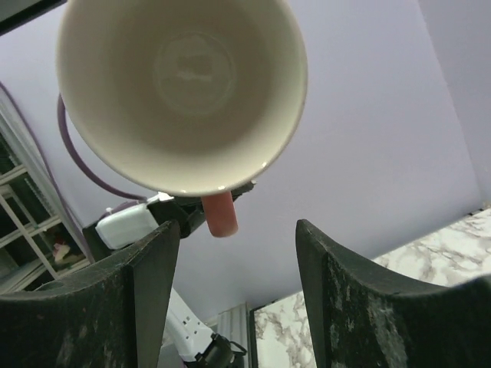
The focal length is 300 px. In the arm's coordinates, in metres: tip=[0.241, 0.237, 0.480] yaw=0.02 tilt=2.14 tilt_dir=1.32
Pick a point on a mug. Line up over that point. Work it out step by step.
Mug: at (184, 84)
Going straight down, the gripper lands at: (236, 225)
Gap right in the image: about 0.004 m
Gap up in the image: about 0.013 m
Image right, in the arm's axes = (cos(yaw), sin(yaw)) = (cos(0.02), sin(0.02)) = (1.000, 0.020)
Image up, in the arm's axes = (-sin(yaw), cos(yaw)) = (-0.020, 1.000)
Move = gap right * image right + gap up * image up = 0.004 * (1.000, 0.020) + 0.013 * (-0.020, 1.000) = (0.004, 0.013) m
Target = tip + move = (0.241, 0.237) + (0.004, 0.013) = (0.245, 0.250) m
Length of the move = sqrt(0.004^2 + 0.013^2) = 0.014 m
Lined up to begin with (within 0.02 m)? 0.014 < 0.02, so yes
